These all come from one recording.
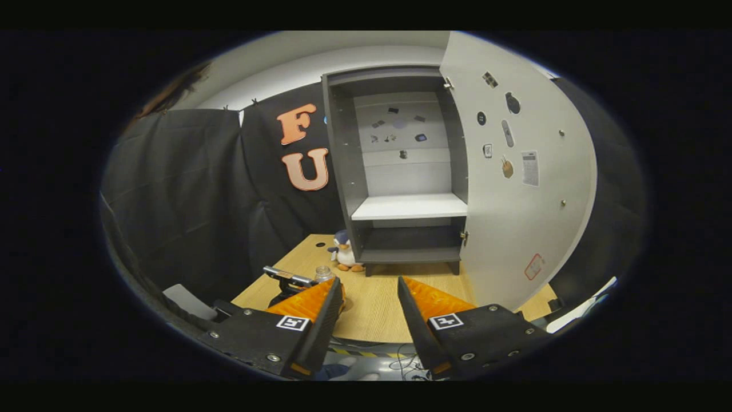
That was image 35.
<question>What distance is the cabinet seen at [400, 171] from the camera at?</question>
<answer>0.856 metres</answer>
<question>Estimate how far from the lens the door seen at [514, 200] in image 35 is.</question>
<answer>0.234 metres</answer>
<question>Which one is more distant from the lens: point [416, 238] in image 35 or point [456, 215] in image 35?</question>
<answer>point [416, 238] in image 35</answer>
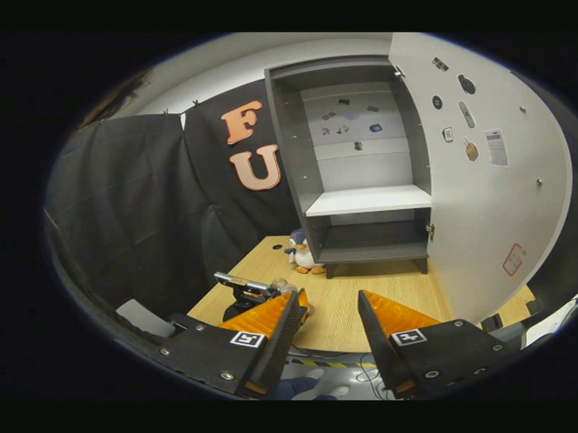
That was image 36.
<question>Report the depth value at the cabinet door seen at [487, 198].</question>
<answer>0.163 metres</answer>
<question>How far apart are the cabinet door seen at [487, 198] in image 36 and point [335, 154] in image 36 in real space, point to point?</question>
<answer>0.710 metres</answer>
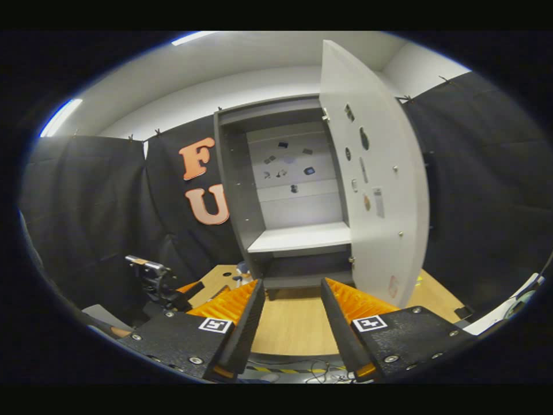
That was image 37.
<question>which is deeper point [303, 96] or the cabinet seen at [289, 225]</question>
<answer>the cabinet seen at [289, 225]</answer>
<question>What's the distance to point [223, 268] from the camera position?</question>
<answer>1.192 metres</answer>
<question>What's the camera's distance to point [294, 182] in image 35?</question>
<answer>1.184 metres</answer>
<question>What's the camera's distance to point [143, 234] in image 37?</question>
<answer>1.020 metres</answer>
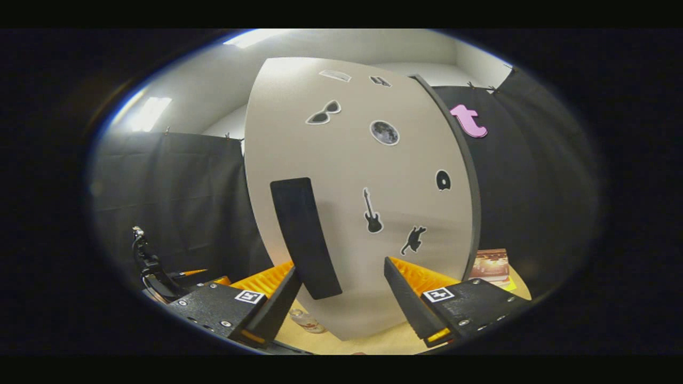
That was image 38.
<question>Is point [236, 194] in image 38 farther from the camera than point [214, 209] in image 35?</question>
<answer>no</answer>
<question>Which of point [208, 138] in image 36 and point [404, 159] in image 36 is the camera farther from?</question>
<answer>point [208, 138] in image 36</answer>
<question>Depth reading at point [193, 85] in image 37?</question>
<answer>1.154 metres</answer>
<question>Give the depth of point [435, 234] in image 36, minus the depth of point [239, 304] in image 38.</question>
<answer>0.366 metres</answer>
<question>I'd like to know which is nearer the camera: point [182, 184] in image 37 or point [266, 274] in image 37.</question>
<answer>point [266, 274] in image 37</answer>
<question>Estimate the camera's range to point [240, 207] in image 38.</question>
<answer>0.705 metres</answer>
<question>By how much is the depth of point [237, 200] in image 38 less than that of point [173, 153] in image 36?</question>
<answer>0.366 metres</answer>
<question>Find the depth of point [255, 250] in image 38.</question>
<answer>0.713 metres</answer>
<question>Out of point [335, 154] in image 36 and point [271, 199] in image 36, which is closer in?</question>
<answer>point [335, 154] in image 36</answer>
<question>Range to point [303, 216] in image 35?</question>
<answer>1.289 metres</answer>
